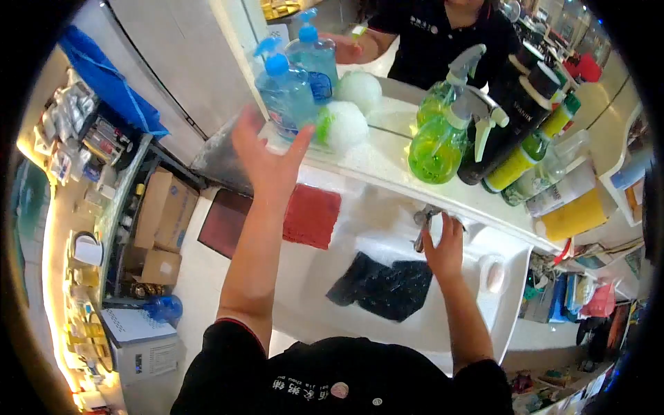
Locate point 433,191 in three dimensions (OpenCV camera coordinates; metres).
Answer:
(0.169, -0.034, 0.330)

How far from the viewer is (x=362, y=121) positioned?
309 millimetres

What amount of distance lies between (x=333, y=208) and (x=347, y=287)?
255 mm

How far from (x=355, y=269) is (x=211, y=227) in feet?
4.647

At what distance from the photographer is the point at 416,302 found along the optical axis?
23.95 inches

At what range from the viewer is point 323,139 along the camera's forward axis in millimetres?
309

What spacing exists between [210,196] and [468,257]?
5.834 ft

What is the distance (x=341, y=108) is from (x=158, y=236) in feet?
5.793

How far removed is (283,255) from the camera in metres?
0.534

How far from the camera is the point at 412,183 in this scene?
0.328 meters

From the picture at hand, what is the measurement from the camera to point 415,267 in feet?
2.131

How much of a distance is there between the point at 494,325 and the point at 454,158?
549 mm

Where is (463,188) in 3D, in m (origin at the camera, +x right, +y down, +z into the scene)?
(0.223, -0.040, 0.316)

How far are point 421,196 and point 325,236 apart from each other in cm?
29.0

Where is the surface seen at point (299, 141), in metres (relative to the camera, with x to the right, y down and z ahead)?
(-0.041, -0.086, 0.251)

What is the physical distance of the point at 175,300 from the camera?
131.0cm

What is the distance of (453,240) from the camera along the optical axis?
37.2cm

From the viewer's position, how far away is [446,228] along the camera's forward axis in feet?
1.285
